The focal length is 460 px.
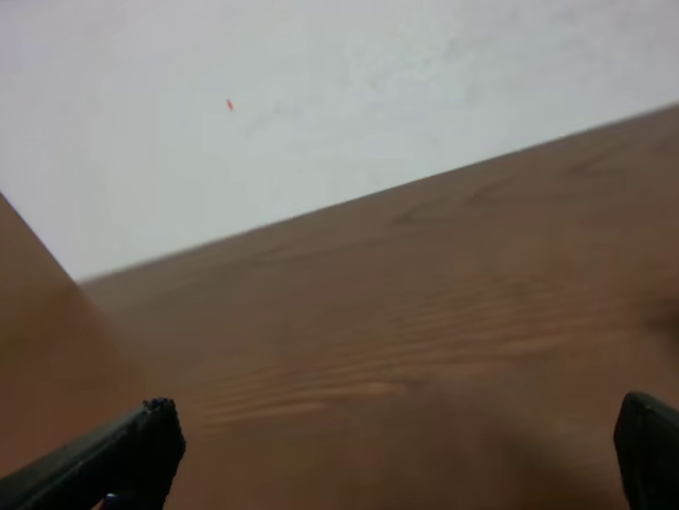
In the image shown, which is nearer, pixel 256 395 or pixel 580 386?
pixel 580 386

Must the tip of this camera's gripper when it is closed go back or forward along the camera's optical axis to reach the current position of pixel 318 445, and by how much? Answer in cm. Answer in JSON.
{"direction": "forward", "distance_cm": 21.3}

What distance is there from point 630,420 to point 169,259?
0.69 meters

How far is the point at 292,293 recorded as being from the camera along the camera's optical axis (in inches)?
19.17

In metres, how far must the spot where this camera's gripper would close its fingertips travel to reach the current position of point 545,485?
0.19

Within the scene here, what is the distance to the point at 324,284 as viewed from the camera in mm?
482

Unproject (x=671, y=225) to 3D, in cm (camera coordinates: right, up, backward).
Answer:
(27.7, 2.4, -35.5)

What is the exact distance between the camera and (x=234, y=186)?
0.66 metres

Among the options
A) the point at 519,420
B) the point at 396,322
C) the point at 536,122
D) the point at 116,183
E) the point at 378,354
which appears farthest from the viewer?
the point at 116,183

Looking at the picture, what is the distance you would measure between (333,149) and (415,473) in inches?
17.52

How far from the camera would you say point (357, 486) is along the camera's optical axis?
0.27 m

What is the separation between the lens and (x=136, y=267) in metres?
0.73

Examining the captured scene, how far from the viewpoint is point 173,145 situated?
637 millimetres

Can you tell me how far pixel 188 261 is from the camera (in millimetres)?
667

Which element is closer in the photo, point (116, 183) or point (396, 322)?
point (396, 322)

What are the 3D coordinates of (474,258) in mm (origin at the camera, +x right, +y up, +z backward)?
(127, -3, -420)

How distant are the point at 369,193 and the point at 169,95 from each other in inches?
11.19

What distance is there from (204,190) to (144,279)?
0.15 m

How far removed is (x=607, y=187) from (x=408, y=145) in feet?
0.83

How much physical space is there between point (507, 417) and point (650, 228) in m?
0.22

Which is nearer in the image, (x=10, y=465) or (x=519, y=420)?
(x=519, y=420)

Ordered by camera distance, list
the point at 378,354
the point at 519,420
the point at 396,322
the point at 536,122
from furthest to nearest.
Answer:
the point at 536,122 → the point at 396,322 → the point at 378,354 → the point at 519,420

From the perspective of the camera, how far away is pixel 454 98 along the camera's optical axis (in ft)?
1.84

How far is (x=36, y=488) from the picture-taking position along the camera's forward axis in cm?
6.4

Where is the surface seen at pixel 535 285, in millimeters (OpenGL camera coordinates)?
(159, -25, -358)

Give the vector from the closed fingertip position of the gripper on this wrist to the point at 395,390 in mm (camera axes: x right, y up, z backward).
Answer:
(31, -61, -227)

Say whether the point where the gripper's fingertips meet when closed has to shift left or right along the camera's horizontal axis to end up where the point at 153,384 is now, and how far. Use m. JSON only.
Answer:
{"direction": "left", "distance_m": 0.179}
